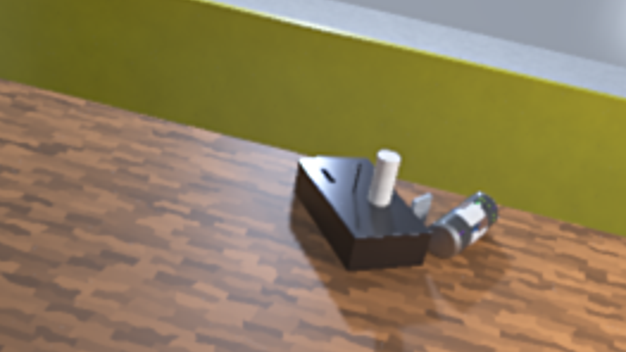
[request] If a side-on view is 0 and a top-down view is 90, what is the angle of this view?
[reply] About 28°.
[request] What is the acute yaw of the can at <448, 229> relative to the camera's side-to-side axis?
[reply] About 54°.
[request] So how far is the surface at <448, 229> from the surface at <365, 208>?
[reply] About 113 mm.
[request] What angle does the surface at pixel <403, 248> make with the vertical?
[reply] About 0°.
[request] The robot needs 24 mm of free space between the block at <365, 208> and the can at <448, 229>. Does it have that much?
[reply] No.
